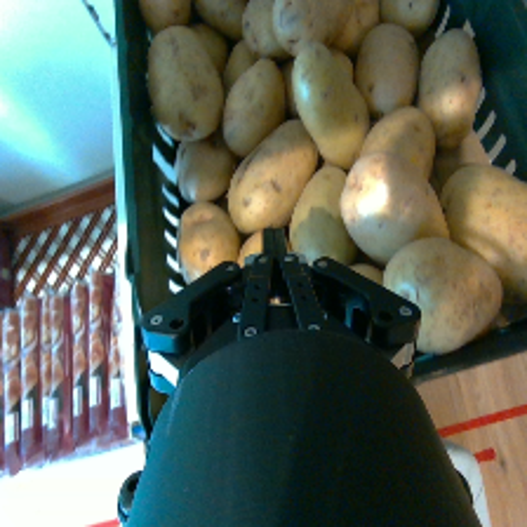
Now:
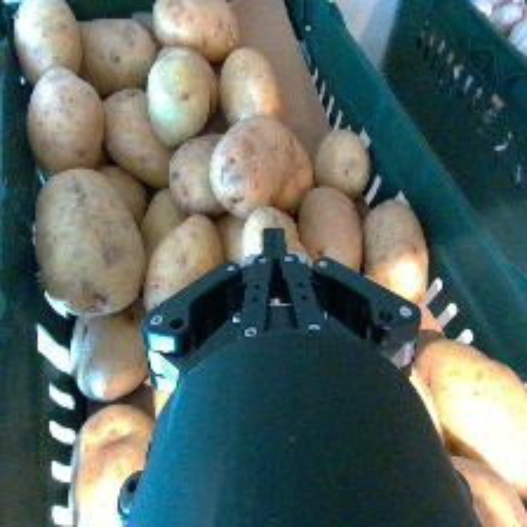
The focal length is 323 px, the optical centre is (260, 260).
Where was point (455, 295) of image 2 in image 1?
[505, 125]
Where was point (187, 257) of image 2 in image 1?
[253, 93]
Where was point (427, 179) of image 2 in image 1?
[492, 0]
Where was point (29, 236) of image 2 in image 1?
[144, 80]
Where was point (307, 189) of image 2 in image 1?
[369, 27]
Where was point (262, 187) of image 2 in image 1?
[315, 26]
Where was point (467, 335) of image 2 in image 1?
[512, 165]
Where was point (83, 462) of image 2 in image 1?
[183, 232]
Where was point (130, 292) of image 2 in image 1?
[212, 122]
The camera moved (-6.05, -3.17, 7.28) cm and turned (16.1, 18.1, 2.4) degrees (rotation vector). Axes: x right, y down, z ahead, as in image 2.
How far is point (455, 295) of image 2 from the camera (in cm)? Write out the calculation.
In image 1: (505, 125)
Lens distortion: too large to triangulate
Depth ≈ 29.7 cm
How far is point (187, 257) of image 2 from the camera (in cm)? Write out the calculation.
In image 1: (253, 93)
Lens distortion: too large to triangulate
Depth ≈ 27.9 cm
